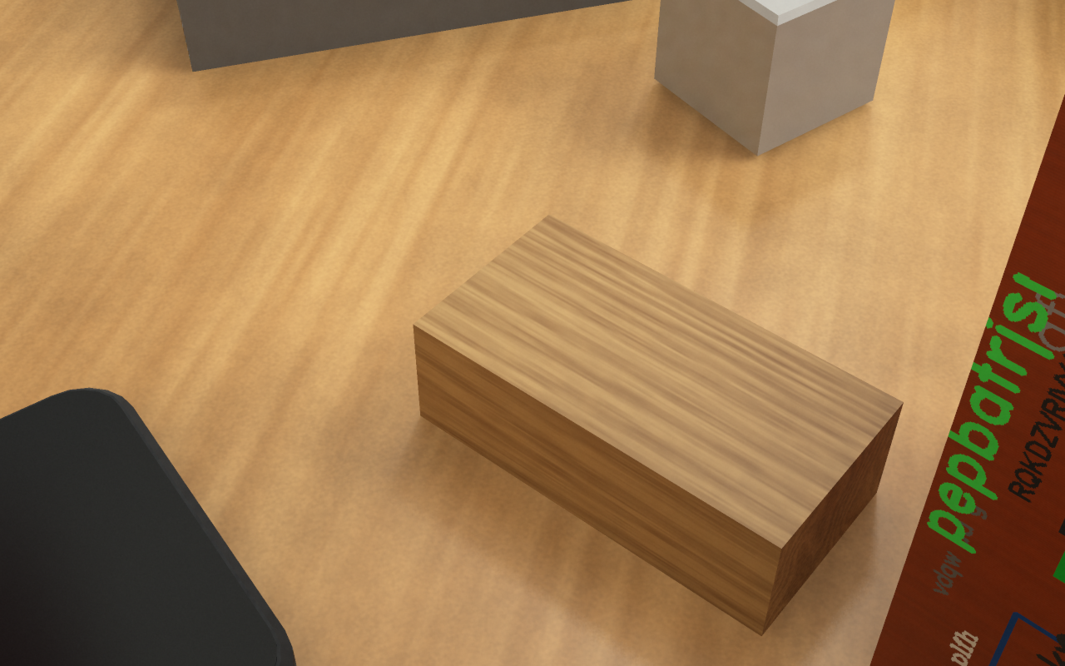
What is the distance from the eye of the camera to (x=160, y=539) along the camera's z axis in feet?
0.658

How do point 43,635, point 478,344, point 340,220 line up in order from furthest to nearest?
1. point 340,220
2. point 478,344
3. point 43,635

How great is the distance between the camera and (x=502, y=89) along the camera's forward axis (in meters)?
0.293

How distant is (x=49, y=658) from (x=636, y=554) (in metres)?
0.085

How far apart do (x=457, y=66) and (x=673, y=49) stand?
48 mm

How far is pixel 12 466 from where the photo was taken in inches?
8.27

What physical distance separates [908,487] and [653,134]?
0.322 feet

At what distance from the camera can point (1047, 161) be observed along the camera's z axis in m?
0.123

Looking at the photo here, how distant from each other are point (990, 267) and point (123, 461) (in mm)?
158

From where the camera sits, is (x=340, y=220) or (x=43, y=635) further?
(x=340, y=220)

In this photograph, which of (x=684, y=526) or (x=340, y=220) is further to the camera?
(x=340, y=220)

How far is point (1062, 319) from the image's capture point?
5.18 inches

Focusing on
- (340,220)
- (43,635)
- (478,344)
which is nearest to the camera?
(43,635)

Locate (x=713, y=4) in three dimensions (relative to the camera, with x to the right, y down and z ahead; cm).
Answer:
(3.5, -6.4, 26.7)

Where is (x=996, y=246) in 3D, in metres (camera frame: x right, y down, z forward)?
(0.088, -0.016, 0.259)

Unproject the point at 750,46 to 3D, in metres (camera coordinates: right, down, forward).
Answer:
(0.042, -0.055, 0.263)

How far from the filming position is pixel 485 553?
8.23 inches

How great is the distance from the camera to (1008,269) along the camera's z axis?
0.133 metres

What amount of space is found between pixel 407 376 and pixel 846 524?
0.252ft

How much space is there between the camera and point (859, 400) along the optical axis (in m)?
0.202

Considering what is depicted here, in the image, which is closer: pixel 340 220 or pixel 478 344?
pixel 478 344

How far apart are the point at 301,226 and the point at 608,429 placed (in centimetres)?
9.1

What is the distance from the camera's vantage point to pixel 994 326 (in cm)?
13.8
